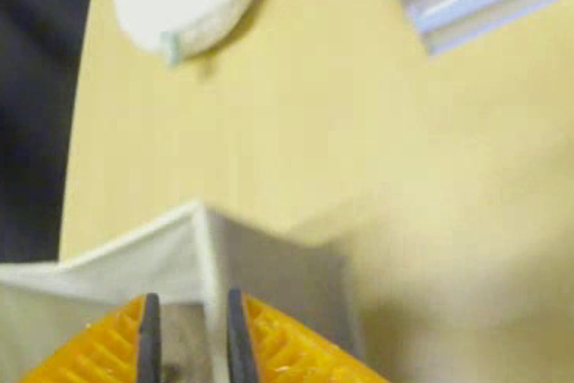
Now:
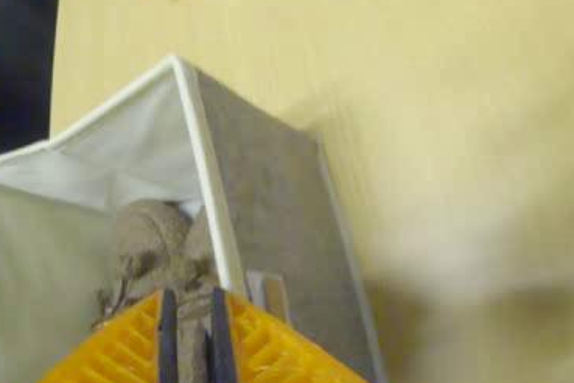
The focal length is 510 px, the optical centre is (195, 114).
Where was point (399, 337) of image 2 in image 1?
out of view
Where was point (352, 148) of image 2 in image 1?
[380, 264]
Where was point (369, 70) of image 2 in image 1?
[406, 180]
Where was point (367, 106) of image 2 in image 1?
[401, 220]
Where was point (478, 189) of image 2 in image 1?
[506, 317]
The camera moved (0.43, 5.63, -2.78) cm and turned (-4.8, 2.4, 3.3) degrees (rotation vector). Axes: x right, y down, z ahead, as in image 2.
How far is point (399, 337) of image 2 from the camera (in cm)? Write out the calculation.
In image 1: out of view, so can't triangulate
Depth by eye ≈ 29.8 cm
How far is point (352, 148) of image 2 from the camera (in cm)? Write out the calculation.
In image 1: (380, 264)
Lens distortion: too large to triangulate
Depth by eye ≈ 37.1 cm
